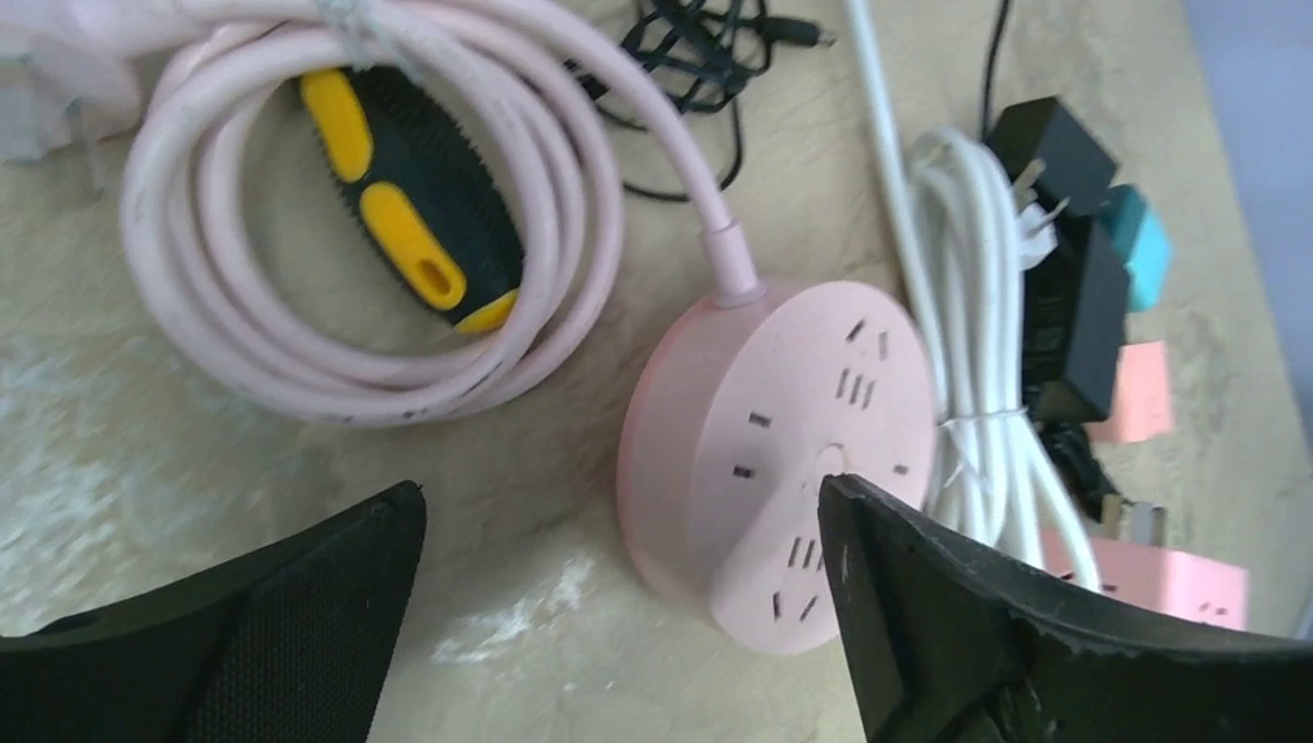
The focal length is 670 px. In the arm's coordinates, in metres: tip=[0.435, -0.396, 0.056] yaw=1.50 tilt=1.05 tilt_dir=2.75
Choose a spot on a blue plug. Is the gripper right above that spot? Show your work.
Blue plug: pixel (1141, 243)
Spot straight below the gripper: (574, 481)
Gap right in the image: about 0.249 m
Gap up in the image: about 0.101 m
Image right, in the arm's axes = (cos(yaw), sin(yaw)) = (cos(1.50), sin(1.50)) = (0.071, 0.997)
Image up, in the arm's axes = (-sin(yaw), cos(yaw)) = (-0.997, 0.071)
Move = gap right * image right + gap up * image up = 0.249 * (0.071, 0.997) + 0.101 * (-0.997, 0.071) = (-0.083, 0.255) m
Target = tip + move = (0.435, -0.396) + (-0.083, 0.255) = (0.352, -0.141) m
Distance to move = sqrt((-0.083)^2 + 0.255^2) = 0.268 m
Lined up (within 0.02 m)? 0.268 >= 0.02, so no
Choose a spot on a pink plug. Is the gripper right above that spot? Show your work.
Pink plug: pixel (1137, 421)
Spot straight below the gripper: (574, 481)
Gap right in the image: about 0.243 m
Gap up in the image: about 0.023 m
Image right, in the arm's axes = (cos(yaw), sin(yaw)) = (cos(1.50), sin(1.50)) = (0.071, 0.997)
Image up, in the arm's axes = (-sin(yaw), cos(yaw)) = (-0.997, 0.071)
Move = gap right * image right + gap up * image up = 0.243 * (0.071, 0.997) + 0.023 * (-0.997, 0.071) = (-0.006, 0.244) m
Target = tip + move = (0.435, -0.396) + (-0.006, 0.244) = (0.429, -0.152) m
Distance to move = sqrt((-0.006)^2 + 0.244^2) = 0.244 m
Lined up (within 0.02 m)? 0.244 >= 0.02, so no
